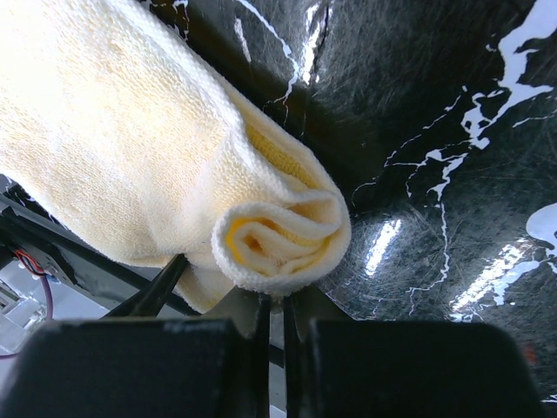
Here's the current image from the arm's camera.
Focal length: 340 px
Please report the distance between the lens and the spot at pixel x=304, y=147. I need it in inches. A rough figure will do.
Close to 4 inches.
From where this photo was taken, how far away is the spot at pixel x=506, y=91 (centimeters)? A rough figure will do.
Depth: 7 centimeters.
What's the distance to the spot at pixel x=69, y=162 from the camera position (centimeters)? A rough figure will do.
The depth is 15 centimeters.
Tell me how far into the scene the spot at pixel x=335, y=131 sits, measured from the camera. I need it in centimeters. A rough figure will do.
It's 10 centimeters away.
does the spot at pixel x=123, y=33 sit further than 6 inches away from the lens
Nope
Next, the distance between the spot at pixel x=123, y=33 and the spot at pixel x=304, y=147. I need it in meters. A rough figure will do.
0.06 meters or so.
